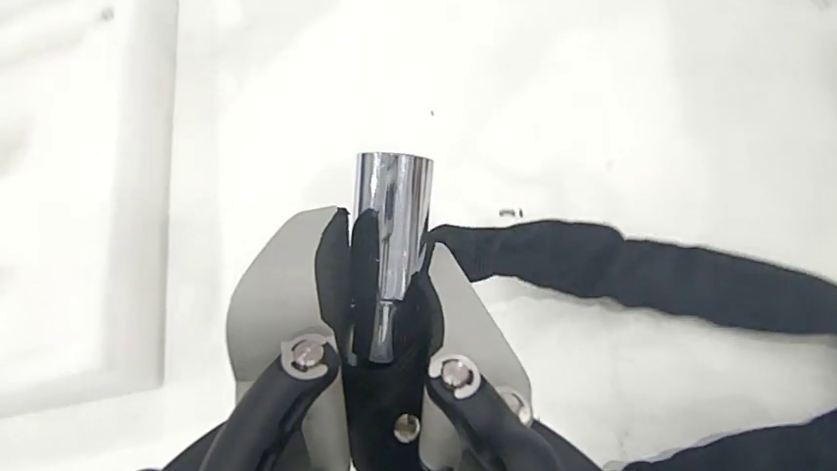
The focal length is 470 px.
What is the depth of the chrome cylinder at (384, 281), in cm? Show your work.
Actual size: about 5.1 cm
Edge pixels: (378, 363), (395, 153)
Apparent size = sqrt((395 - 378)^2 + (363 - 153)^2) = 211 px
Depth = focal length * actual size / apparent size = 470 * 5.1 / 211 = 11.4 cm
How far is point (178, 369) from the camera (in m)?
0.24
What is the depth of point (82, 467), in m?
0.23
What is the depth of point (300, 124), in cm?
28.4
